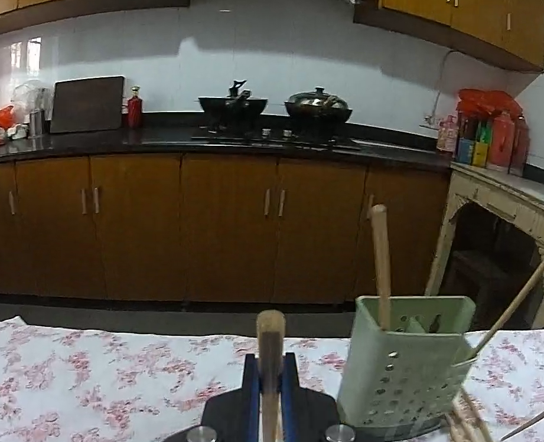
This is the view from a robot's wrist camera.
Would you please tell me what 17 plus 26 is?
43
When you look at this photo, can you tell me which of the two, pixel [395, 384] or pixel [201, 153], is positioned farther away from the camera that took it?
pixel [201, 153]
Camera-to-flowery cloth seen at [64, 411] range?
0.3 m
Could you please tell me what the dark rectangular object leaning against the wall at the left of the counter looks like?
A dark flat board
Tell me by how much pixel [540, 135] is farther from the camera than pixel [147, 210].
0.3 m
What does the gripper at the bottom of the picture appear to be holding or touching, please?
A wooden stick or handle
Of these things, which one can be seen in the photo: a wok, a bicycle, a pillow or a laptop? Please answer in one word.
Wok
